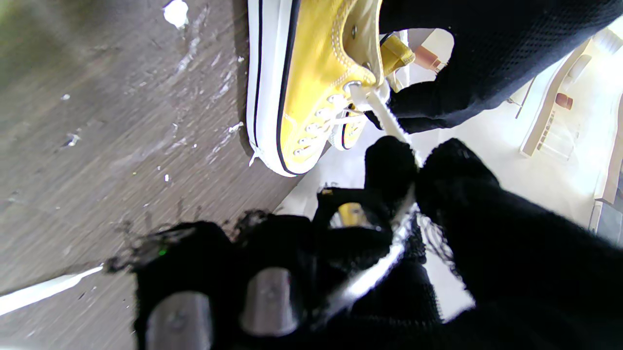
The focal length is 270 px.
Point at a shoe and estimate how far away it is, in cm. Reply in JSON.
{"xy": [314, 60], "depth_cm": 16.0}
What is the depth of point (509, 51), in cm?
14.2
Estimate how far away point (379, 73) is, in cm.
16.3
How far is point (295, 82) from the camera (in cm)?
17.7
